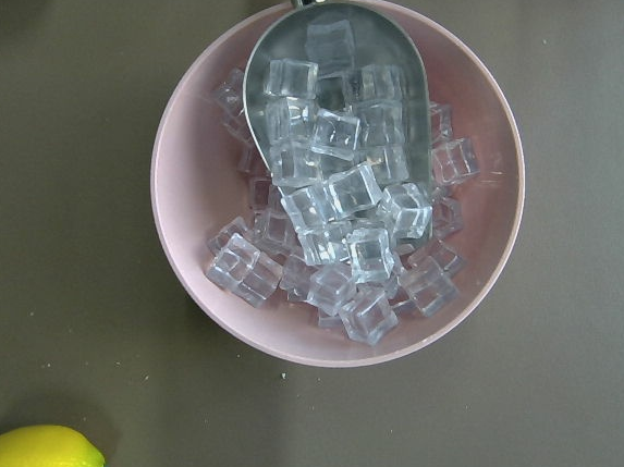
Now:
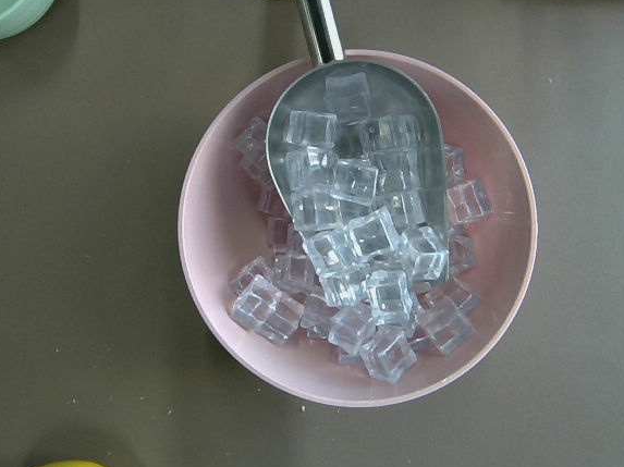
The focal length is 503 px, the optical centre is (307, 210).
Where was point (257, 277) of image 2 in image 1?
[234, 235]
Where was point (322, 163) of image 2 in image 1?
[303, 117]
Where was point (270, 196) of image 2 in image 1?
[251, 154]
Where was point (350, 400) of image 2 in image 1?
[327, 360]
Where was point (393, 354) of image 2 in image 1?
[373, 315]
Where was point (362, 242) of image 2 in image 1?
[342, 197]
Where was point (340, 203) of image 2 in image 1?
[321, 157]
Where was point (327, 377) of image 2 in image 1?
[305, 339]
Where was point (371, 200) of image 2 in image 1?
[353, 154]
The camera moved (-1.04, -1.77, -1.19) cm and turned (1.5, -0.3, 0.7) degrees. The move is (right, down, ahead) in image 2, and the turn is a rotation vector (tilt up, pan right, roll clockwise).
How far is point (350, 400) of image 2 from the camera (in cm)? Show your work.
Match in image 1: (327, 360)
Lens distortion: small
With the camera's turn undone = (327, 360) rotated by (-1.5, 0.3, -0.7) degrees = (332, 374)
Disparity in y = 374 - 400 = -26 px
Pixels from centre = 374 - 210 = 164 px
Depth = (focal length · move down - pixels from centre · move ahead) / disparity = (503 · (-1.77) - 164 · (-1.19)) / (-26) = (-890.31 - (-195.16)) / (-26) = -695.15 / (-26) = 26.7 cm
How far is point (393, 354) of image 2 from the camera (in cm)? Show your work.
Match in image 1: (373, 315)
Lens distortion: small
With the camera's turn undone = (373, 315) rotated by (-1.5, 0.3, -0.7) degrees = (377, 328)
Disparity in y = 328 - 354 = -26 px
Pixels from centre = 328 - 210 = 118 px
Depth = (focal length · move down - pixels from centre · move ahead) / disparity = (503 · (-1.77) - 118 · (-1.19)) / (-26) = (-890.31 - (-140.42)) / (-26) = -749.89 / (-26) = 28.8 cm
